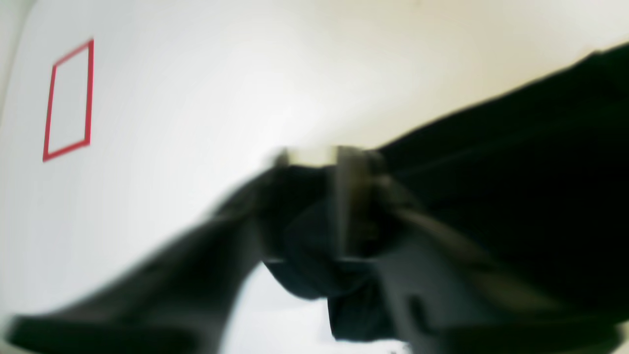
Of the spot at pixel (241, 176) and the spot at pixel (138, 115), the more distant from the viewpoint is the spot at pixel (138, 115).
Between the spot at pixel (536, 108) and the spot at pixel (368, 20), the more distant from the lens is the spot at pixel (368, 20).
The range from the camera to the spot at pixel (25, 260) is 33.4 cm.
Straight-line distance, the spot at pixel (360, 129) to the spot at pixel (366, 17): 11.0 cm.
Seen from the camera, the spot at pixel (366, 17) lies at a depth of 24.6 cm.
